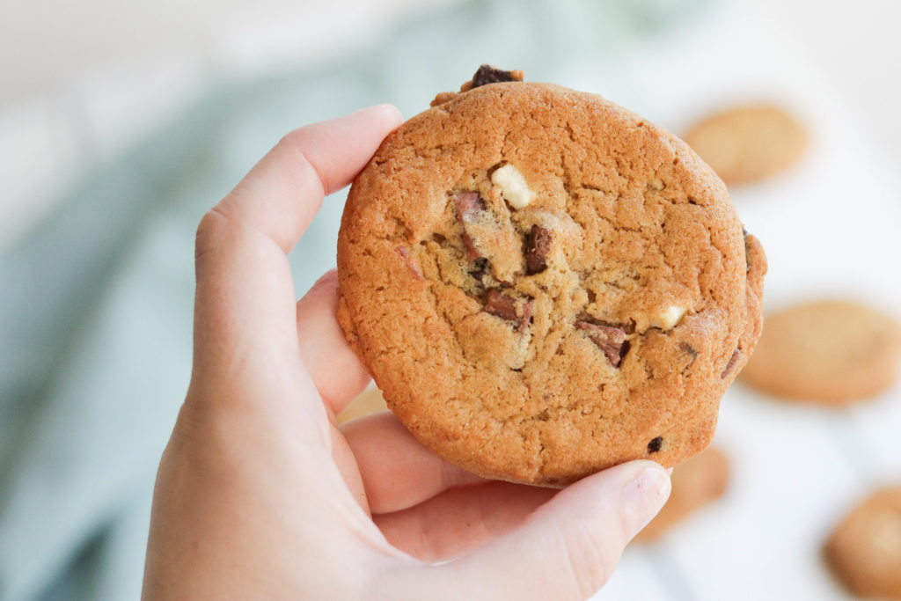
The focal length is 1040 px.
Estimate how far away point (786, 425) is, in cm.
29.4
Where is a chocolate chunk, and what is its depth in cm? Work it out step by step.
Position in the image: (468, 216)
Opposite edges: (467, 192), (472, 260)
Size in the image = sqrt((472 - 467)^2 + (260 - 192)^2) = 68 px
Actual size: about 1.4 cm
Depth = focal length * actual size / size in the image = 1040 * 1.4 / 68 = 21.4 cm
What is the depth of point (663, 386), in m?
0.20
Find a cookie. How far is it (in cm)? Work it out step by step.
Position in the image: (547, 283)
Opposite edges: (352, 186), (730, 380)
Size in the image = sqrt((730 - 352)^2 + (380 - 186)^2) = 425 px
Actual size: about 8.5 cm
Depth = focal length * actual size / size in the image = 1040 * 8.5 / 425 = 20.8 cm
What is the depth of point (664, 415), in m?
0.20
